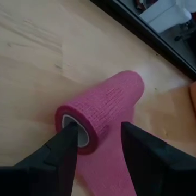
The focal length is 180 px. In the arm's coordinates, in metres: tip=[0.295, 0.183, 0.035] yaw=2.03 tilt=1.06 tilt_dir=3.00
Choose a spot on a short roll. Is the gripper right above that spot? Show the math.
Short roll: pixel (103, 106)
Going straight down, the gripper lands at: (97, 130)
Offset right in the image: about 0.008 m
Offset up in the image: about 0.018 m
Image right, in the arm's axes = (cos(yaw), sin(yaw)) = (cos(2.03), sin(2.03)) = (-0.443, 0.896)
Image up, in the arm's axes = (-sin(yaw), cos(yaw)) = (-0.896, -0.443)
Move = offset right * image right + offset up * image up = 0.008 * (-0.443, 0.896) + 0.018 * (-0.896, -0.443) = (-0.020, -0.001) m
New position = tip + move = (0.295, 0.183) + (-0.020, -0.001) = (0.275, 0.182) m
Distance to move = sqrt((-0.020)^2 + (-0.001)^2) = 0.02002 m
Lined up (within 0.02 m)? 0.02002 >= 0.02, so no
